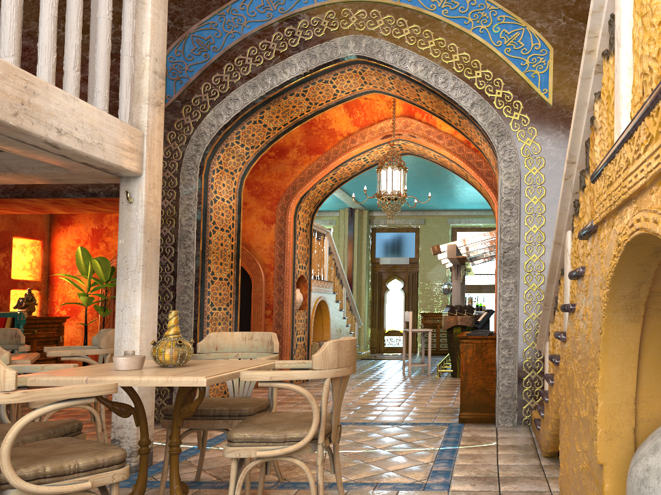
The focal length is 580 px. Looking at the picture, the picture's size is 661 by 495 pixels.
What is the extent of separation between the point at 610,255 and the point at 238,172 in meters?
6.81

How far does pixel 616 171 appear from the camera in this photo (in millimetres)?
2037

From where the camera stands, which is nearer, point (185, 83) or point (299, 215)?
point (185, 83)

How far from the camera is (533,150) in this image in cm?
663

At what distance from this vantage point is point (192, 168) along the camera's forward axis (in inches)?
300

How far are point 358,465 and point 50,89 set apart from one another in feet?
11.8

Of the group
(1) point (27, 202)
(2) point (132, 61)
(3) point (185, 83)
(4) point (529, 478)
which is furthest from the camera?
(1) point (27, 202)

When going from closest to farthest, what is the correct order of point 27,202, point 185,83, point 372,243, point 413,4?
point 413,4
point 185,83
point 27,202
point 372,243

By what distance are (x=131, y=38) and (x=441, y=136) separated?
5.88 meters

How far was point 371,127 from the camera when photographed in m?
10.4

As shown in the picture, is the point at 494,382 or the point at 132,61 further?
the point at 494,382

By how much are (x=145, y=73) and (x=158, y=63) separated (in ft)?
0.63

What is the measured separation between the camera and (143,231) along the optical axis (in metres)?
5.39

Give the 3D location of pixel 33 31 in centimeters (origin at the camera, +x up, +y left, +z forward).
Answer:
(262, 356, 847)

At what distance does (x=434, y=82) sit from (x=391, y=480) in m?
4.57

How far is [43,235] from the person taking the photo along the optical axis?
1177cm

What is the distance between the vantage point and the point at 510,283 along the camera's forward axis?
6.44 metres

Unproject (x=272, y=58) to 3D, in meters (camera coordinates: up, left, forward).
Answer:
(2.28, 0.68, 7.62)

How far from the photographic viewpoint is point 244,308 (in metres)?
11.7

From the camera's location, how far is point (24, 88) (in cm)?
427

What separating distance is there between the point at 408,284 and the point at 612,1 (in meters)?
15.7

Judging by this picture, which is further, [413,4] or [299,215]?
[299,215]

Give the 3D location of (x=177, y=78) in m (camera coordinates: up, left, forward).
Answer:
(2.02, 1.81, 7.88)
